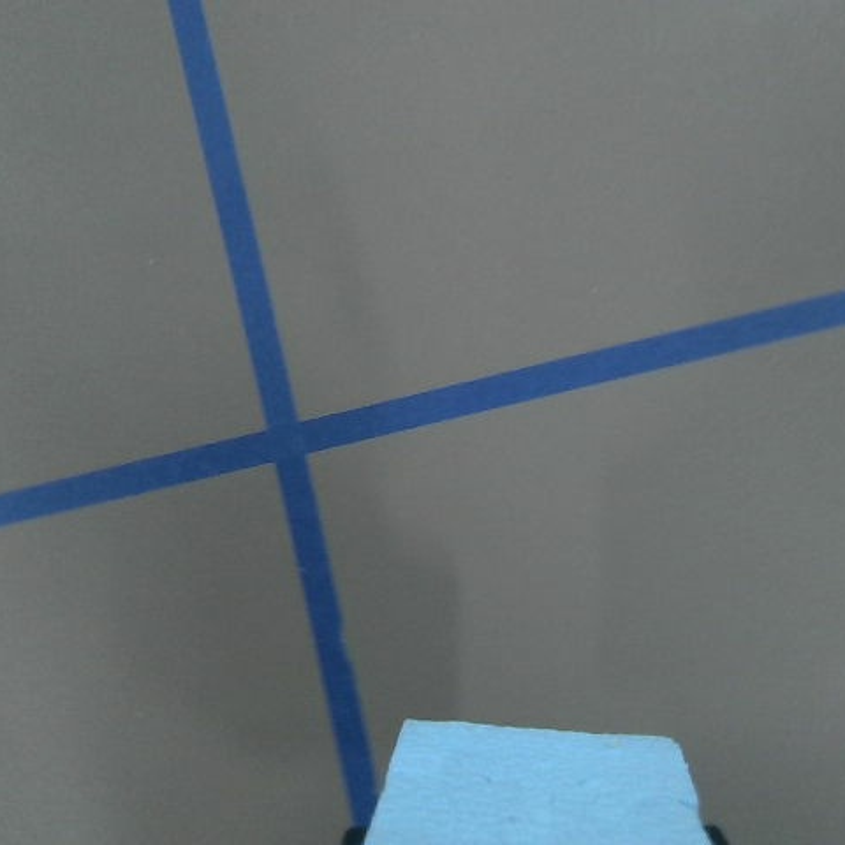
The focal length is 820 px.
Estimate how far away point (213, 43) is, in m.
0.250
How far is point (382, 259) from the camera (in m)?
0.250
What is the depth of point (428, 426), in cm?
25.0
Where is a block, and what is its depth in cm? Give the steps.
Location: (467, 784)
Edge pixels: (386, 782), (690, 782)
Size in the image = 690 - 386 = 304 px
Physical size: about 5.6 cm
Distance = focal length * physical size / size in the image = 820 * 5.6 / 304 = 15.1 cm
